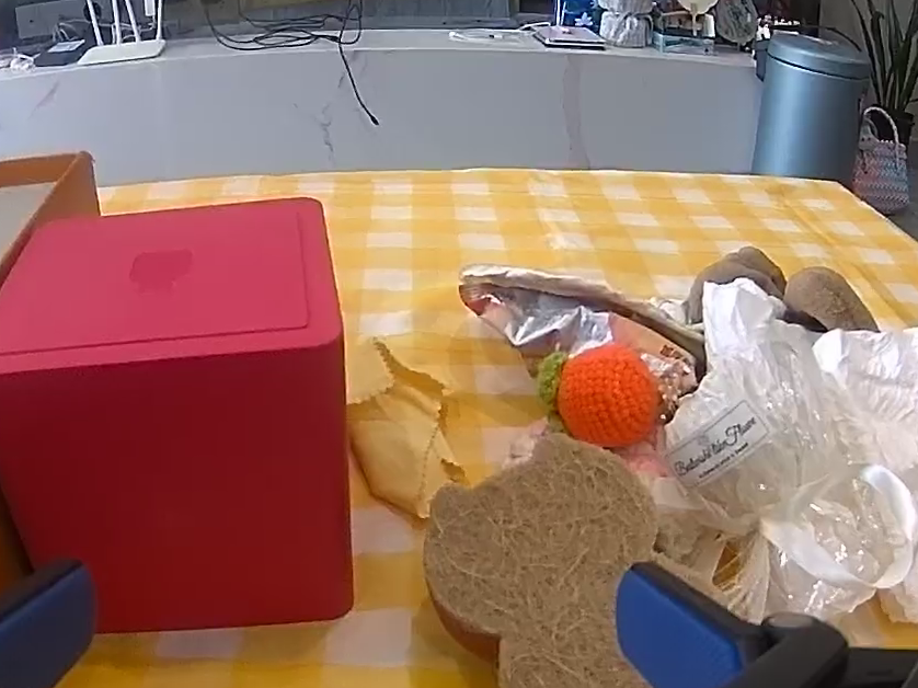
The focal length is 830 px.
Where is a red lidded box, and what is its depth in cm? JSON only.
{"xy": [175, 403], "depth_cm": 23.2}
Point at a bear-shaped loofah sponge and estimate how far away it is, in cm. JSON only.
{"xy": [537, 578], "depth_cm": 24.6}
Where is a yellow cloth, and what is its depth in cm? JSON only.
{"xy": [405, 425], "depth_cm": 37.4}
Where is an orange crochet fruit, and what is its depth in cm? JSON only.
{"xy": [608, 392], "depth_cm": 31.3}
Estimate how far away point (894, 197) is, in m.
1.650
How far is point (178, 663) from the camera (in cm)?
27.9
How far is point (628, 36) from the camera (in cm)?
171.2
